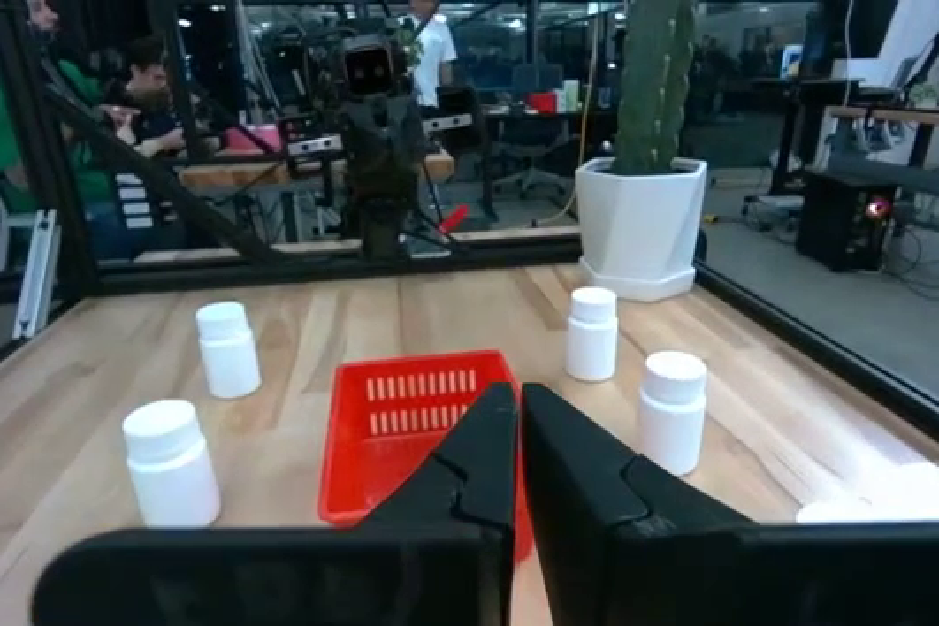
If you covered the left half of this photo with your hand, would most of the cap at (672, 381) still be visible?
yes

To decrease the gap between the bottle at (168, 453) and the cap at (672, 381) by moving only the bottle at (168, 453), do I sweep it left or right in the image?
right

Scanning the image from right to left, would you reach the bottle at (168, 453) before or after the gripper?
after

